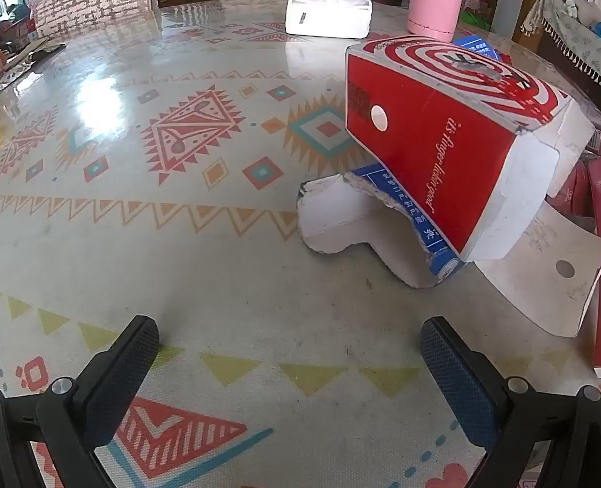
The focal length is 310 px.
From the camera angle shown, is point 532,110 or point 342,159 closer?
point 532,110

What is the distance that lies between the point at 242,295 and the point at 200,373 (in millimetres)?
37

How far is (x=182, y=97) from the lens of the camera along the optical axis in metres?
0.212

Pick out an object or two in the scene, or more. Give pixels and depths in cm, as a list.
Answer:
- torn red-and-white carton (448, 156): 8.2 cm
- white tissue pack (327, 13): 26.5 cm

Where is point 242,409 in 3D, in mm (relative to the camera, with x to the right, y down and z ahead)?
(-21, 60, 99)

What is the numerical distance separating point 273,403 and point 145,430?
0.051 m

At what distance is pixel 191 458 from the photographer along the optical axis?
87 mm

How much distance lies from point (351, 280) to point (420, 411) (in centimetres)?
6.2

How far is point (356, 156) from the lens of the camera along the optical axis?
174mm

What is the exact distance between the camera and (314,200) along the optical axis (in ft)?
0.399

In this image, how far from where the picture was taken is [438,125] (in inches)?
3.15

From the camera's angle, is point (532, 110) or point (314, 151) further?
point (314, 151)

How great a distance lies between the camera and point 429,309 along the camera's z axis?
123 mm

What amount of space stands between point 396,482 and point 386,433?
0.021 m

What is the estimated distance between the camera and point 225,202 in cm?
15.2

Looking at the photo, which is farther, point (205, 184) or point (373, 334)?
point (205, 184)

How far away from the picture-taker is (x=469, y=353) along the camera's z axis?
8.2 centimetres

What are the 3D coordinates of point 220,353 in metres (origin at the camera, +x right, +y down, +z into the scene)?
(-0.030, 0.042, 0.111)
